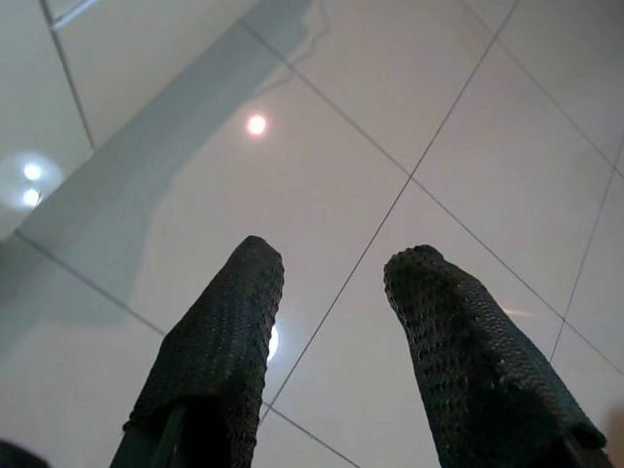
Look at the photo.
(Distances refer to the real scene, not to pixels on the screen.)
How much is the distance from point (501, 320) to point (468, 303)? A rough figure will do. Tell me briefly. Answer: Straight line: 6 mm.
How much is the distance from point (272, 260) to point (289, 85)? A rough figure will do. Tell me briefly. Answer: Straight line: 839 mm.
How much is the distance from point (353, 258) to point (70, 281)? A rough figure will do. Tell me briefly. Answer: Straight line: 520 mm.
